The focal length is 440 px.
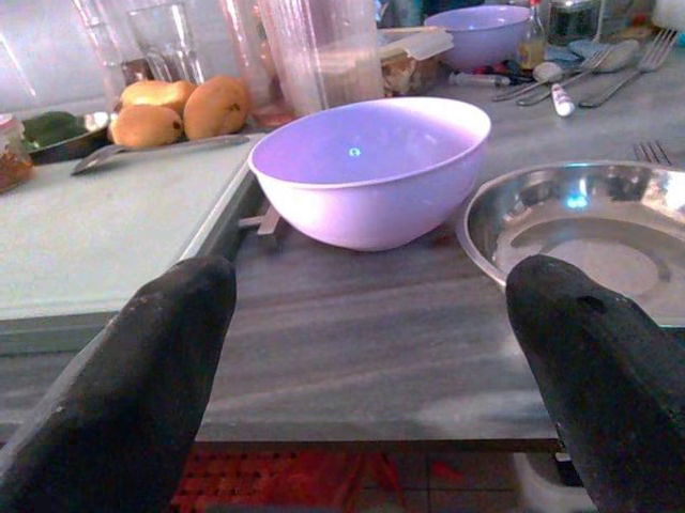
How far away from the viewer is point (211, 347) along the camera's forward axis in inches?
3.31

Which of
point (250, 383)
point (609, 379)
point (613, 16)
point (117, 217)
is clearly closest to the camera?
point (609, 379)

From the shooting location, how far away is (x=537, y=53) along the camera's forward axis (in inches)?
19.55

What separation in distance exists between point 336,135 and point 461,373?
193 mm

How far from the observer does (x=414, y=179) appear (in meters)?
0.197

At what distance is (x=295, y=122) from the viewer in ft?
0.979

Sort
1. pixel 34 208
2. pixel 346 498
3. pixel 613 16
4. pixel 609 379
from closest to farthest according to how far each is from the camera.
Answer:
pixel 609 379 → pixel 34 208 → pixel 346 498 → pixel 613 16

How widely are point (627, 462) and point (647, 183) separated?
22.1 cm

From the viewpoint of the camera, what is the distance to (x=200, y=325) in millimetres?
79

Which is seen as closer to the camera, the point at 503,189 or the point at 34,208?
the point at 503,189

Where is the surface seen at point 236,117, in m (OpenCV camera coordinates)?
(-0.125, -0.162, 0.492)

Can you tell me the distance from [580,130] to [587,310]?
0.349 metres

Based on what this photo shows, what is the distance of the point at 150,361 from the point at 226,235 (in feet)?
0.731

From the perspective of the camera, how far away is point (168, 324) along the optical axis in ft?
0.223

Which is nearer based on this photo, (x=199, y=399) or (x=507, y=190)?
(x=199, y=399)

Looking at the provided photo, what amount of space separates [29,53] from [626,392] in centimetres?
96.8

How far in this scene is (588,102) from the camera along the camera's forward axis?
0.404 m

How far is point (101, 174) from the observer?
415mm

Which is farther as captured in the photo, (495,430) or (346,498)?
(346,498)

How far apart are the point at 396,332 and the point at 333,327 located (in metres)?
0.032

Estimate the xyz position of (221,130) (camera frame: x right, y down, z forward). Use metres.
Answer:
(-0.137, -0.141, 0.474)

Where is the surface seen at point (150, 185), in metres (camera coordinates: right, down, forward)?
(-0.167, -0.063, 0.369)

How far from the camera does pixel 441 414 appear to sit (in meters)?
0.171
